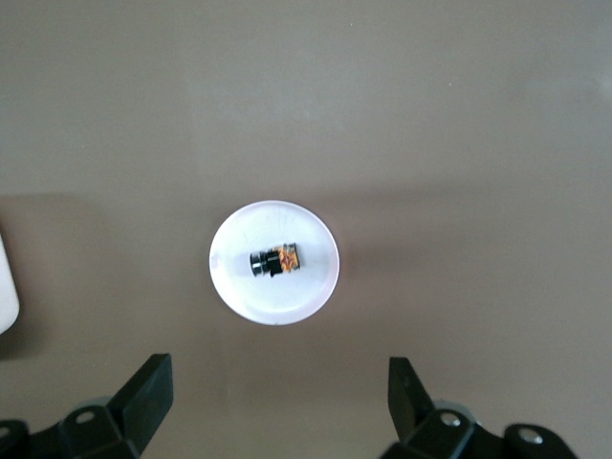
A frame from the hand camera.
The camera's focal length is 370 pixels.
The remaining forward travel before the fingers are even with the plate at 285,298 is 384 mm.
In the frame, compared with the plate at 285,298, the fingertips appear lower.
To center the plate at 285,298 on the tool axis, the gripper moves 20 mm to the left and 86 mm down.
